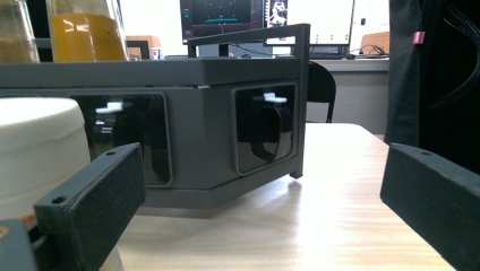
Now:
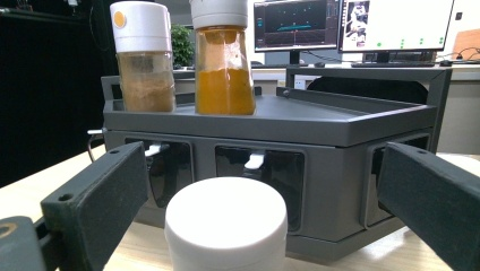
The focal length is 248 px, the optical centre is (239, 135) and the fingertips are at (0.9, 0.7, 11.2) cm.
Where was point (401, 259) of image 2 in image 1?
[281, 204]
